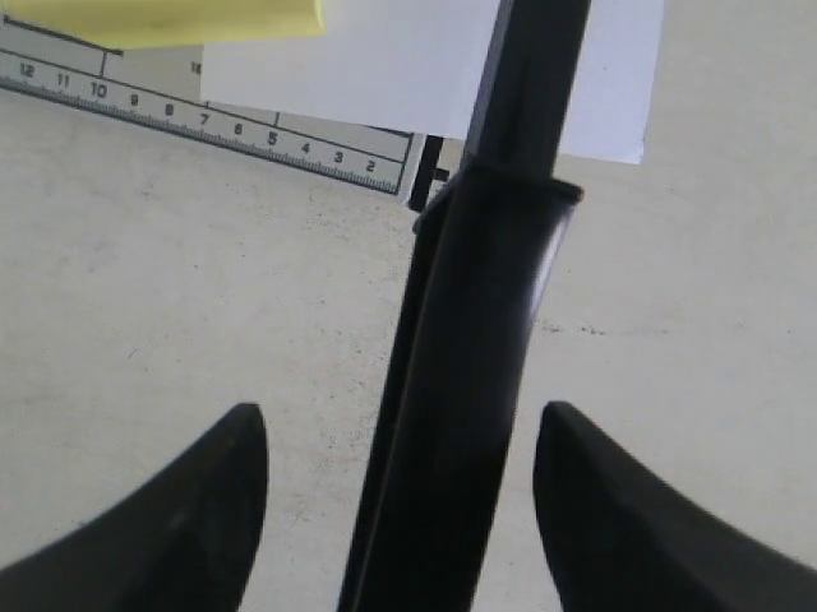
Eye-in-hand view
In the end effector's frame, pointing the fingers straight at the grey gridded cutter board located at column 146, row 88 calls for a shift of 7 centimeters left and 6 centimeters up.
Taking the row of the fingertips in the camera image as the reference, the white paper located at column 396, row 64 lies above it.
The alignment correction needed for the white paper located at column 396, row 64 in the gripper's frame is 0 centimeters left and 7 centimeters up.
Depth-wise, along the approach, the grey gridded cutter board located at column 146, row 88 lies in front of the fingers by 9 centimeters.
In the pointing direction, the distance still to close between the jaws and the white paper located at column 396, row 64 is 9 centimeters.
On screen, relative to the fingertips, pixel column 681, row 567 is lower.
